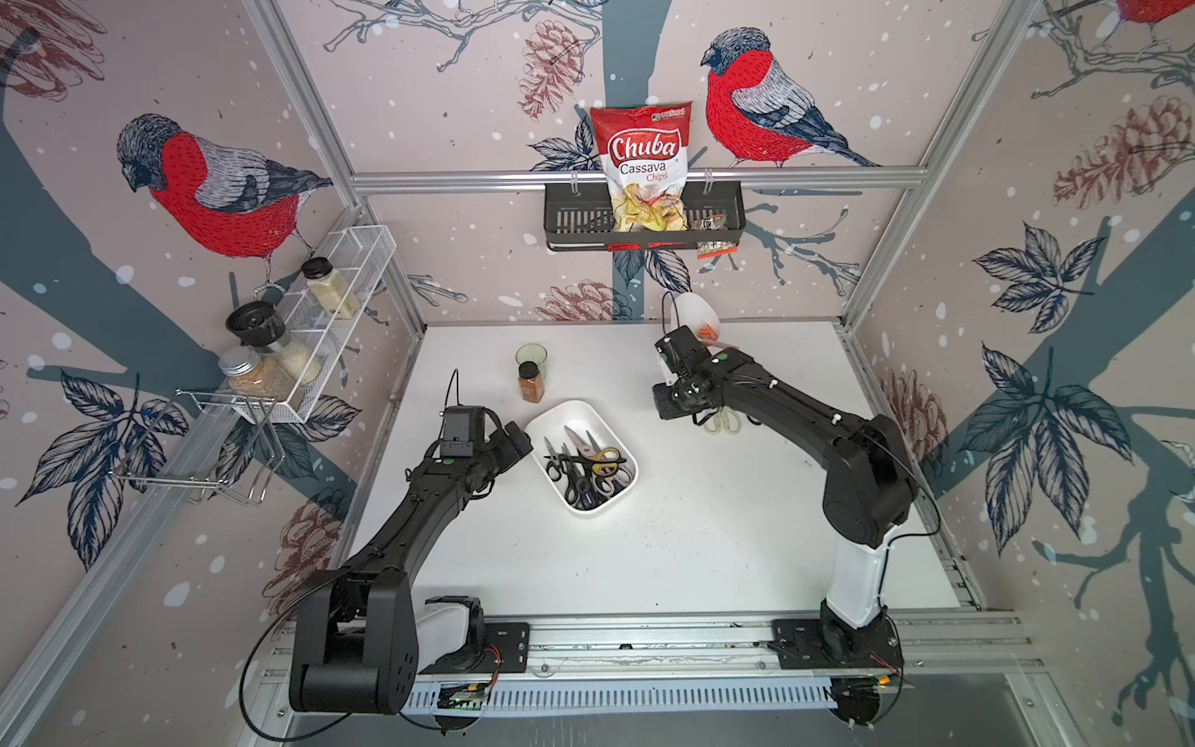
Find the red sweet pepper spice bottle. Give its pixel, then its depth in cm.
(531, 381), 101.7 cm
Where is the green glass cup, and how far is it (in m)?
(529, 352), 1.097 m
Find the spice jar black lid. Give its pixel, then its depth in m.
(328, 284), 0.744 m
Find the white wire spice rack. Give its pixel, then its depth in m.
(319, 320), 0.806 m
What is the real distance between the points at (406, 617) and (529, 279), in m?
0.89
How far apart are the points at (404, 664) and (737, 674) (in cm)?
54.6
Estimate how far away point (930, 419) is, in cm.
97.5
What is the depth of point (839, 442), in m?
0.51
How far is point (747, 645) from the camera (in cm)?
76.3
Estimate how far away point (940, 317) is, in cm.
93.7
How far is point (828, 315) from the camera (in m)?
1.28
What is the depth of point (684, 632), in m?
0.77
